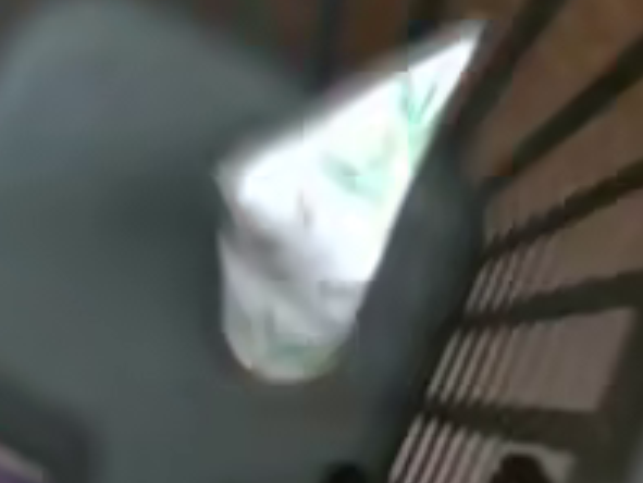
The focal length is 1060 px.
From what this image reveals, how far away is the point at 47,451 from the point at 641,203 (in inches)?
11.45

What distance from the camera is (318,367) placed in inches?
17.90

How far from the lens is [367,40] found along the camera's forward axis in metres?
0.41

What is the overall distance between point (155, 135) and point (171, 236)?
0.05 m

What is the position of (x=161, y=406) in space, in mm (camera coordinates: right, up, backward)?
(-66, -68, -463)

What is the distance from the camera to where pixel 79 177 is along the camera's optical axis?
48.2 cm

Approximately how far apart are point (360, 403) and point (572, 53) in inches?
7.75

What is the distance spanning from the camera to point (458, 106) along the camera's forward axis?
0.41m

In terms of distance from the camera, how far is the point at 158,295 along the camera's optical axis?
0.47m

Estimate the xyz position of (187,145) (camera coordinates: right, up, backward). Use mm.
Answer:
(-59, 45, -485)

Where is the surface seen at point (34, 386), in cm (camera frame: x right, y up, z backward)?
(-11.9, -6.0, -46.5)

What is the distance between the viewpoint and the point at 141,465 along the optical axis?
1.503 feet

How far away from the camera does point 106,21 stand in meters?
0.49

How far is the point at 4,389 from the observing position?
46.5 centimetres

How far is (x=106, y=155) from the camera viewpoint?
1.589 ft

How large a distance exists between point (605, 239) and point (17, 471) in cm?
26.0

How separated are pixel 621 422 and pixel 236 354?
10.32 inches
